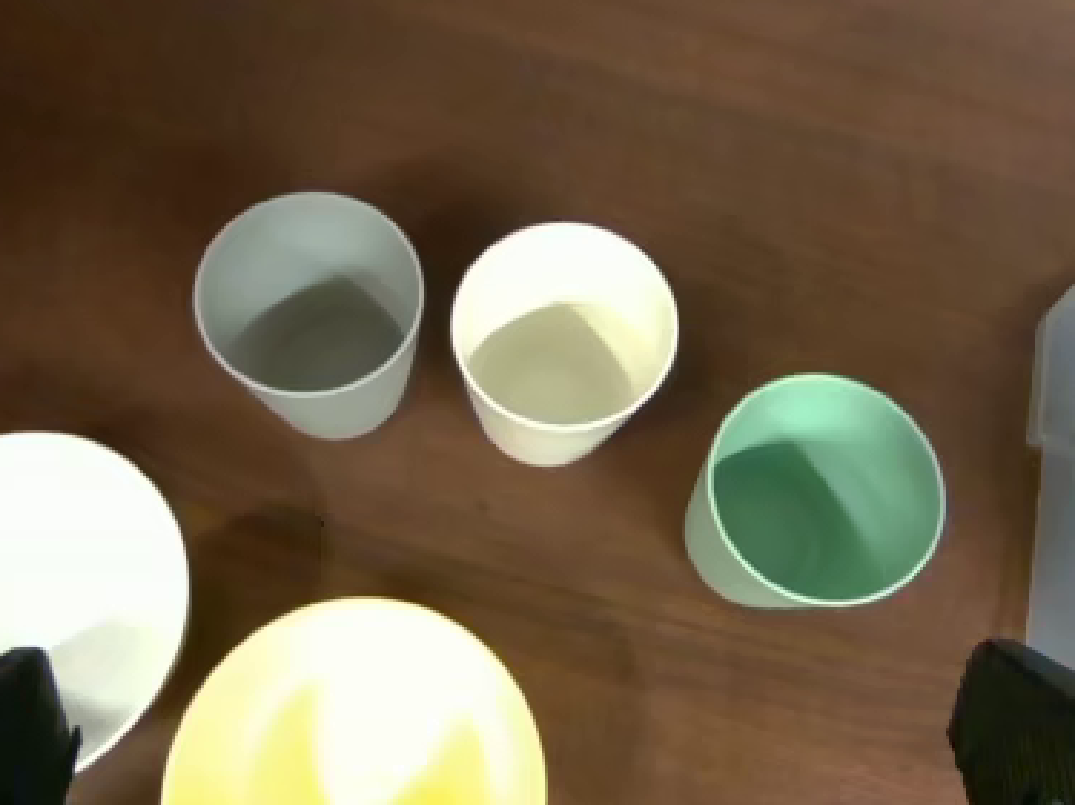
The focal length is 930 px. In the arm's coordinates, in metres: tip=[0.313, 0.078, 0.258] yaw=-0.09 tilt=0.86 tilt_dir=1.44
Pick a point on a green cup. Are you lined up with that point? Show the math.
Green cup: pixel (815, 519)
Where the gripper would land if lowered vertically: (483, 744)
Error right in the image ≈ 0.131 m
Error up in the image ≈ 0.084 m
Image right, in the arm's axes = (cos(yaw), sin(yaw)) = (cos(-0.09), sin(-0.09)) = (0.996, -0.090)
Image up, in the arm's axes = (-sin(yaw), cos(yaw)) = (0.090, 0.996)
Move = error right × image right + error up × image up = 0.131 × (0.996, -0.090) + 0.084 × (0.090, 0.996) = (0.138, 0.072) m
Target = tip + move = (0.313, 0.078) + (0.138, 0.072) = (0.451, 0.150) m
Length of the move = √(0.138² + 0.072²) = 0.156 m
Lined up (within 0.02 m)? 0.156 ≥ 0.02, so no
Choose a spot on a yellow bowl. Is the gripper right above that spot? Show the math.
Yellow bowl: pixel (356, 754)
Where the gripper would land if lowered vertically: (483, 744)
Error right in the image ≈ -0.046 m
Error up in the image ≈ -0.004 m
Image right, in the arm's axes = (cos(yaw), sin(yaw)) = (cos(-0.09), sin(-0.09)) = (0.996, -0.090)
Image up, in the arm's axes = (-sin(yaw), cos(yaw)) = (0.090, 0.996)
Move = error right × image right + error up × image up = -0.046 × (0.996, -0.090) + (-0.004) × (0.090, 0.996) = (-0.046, 0.000) m
Target = tip + move = (0.313, 0.078) + (-0.046, 0.000) = (0.267, 0.078) m
Length of the move = √((-0.046)² + 0.000²) = 0.046 m
Lined up (within 0.02 m)? 0.046 ≥ 0.02, so no
